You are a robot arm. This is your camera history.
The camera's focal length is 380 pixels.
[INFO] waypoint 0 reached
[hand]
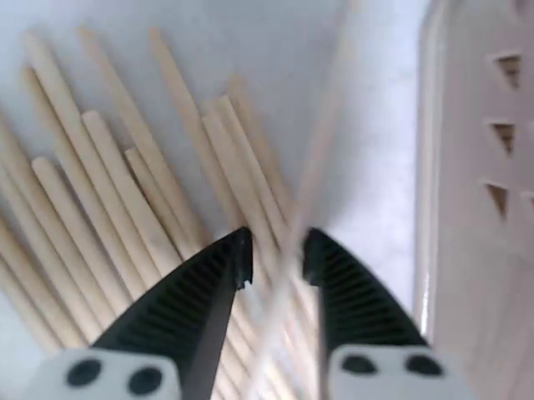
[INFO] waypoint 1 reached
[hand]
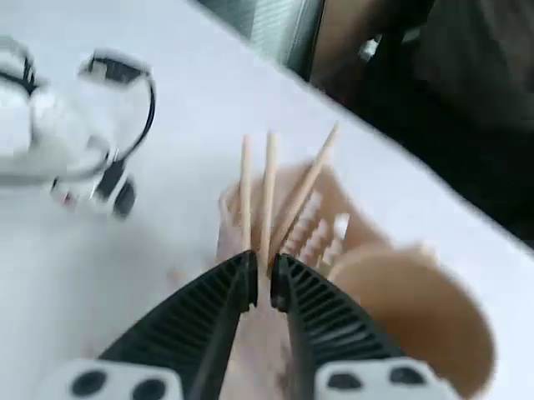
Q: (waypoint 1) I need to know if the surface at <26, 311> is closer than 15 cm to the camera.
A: no
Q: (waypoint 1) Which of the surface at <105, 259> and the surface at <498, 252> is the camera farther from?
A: The surface at <498, 252> is deeper.
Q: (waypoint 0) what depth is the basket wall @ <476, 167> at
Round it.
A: Estimated at 14 cm.
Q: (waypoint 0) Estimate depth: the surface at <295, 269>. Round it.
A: About 15 cm.
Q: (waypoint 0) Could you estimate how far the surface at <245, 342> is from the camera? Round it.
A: 15 cm or so.
